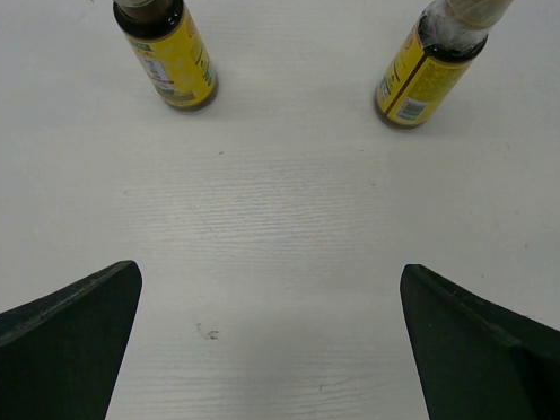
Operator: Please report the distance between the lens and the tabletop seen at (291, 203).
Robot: 12 inches
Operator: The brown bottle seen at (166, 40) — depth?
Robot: 9 inches
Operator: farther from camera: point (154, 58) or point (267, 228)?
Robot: Point (267, 228)
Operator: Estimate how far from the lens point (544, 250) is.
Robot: 12 inches
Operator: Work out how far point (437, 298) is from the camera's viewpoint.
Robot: 4 inches
